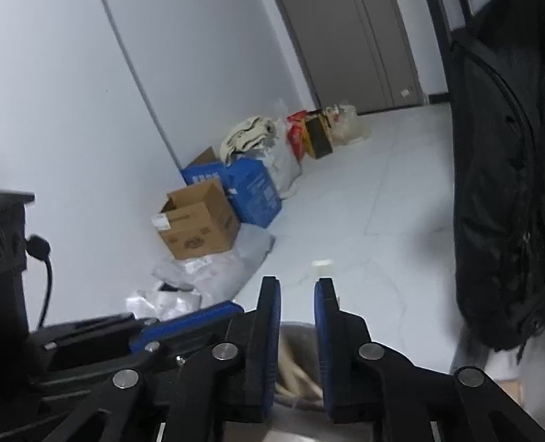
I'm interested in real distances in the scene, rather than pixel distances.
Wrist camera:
> What's the straight distance from the spot at pixel (394,59) over to the spot at pixel (407,353)? A rough figure will do. Write numbers in words.
One hundred ninety-eight centimetres.
> Estimate the camera's range to the spot at pixel (381,241). A rough figure will do. Write numbers in words.
One hundred eleven centimetres.
> Tell me the distance between the camera and the spot at pixel (207,37). A rough figure will do. Write numbers in words.
One hundred fifty-six centimetres.
> How far does the camera sit from the spot at pixel (234,220)? A rough figure will do. Write numbers in words.
One hundred twenty-eight centimetres.
